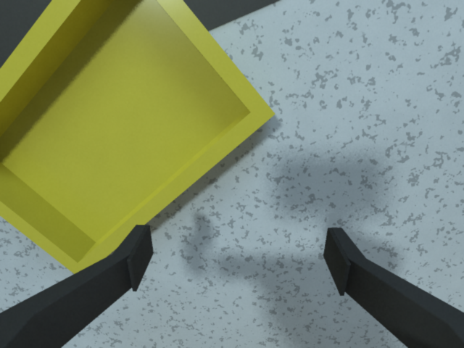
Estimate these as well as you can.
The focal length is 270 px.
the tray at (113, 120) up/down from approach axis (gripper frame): Up: 0.039 m.
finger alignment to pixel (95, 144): Left: 0.079 m / up: 0.026 m.
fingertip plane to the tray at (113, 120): 0.049 m.
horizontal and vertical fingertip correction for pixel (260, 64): Right: 0.010 m / up: 0.067 m.
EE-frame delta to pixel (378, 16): Right: 0.065 m / up: 0.088 m / forward: 0.054 m.
